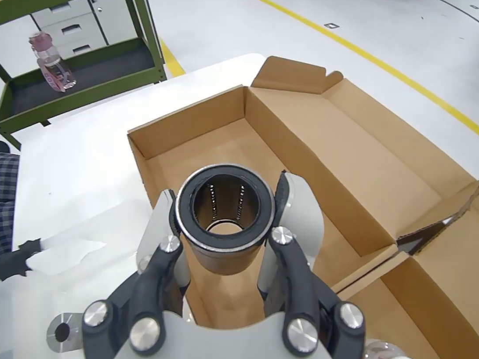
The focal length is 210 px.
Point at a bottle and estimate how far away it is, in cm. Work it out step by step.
Pixel: (56, 72)
Edges: (40, 67), (60, 56)
Size in pixels = √((60 - 40)² + (67 - 56)²) = 23 px
Real size ≈ 8.6 cm
Depth = focal length × real size / size in pixels = 210 × 8.6 / 23 = 78.5 cm
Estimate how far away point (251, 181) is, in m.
0.115
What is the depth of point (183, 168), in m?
0.354
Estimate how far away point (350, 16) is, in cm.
187.2
